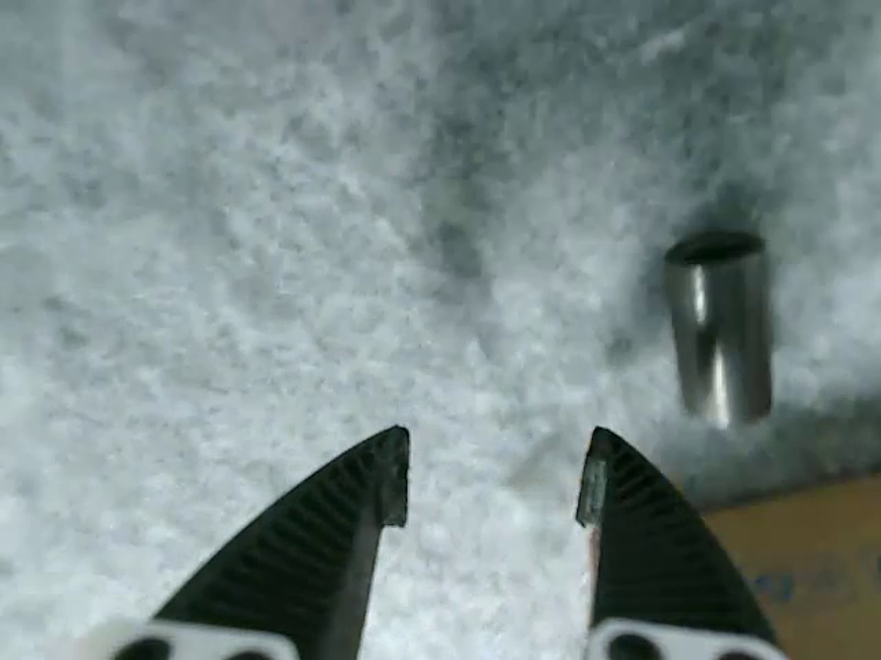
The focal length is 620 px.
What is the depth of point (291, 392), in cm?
14.9
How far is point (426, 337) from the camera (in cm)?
14.1
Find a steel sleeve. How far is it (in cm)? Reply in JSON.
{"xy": [719, 329], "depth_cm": 12.0}
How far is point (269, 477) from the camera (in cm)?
16.1
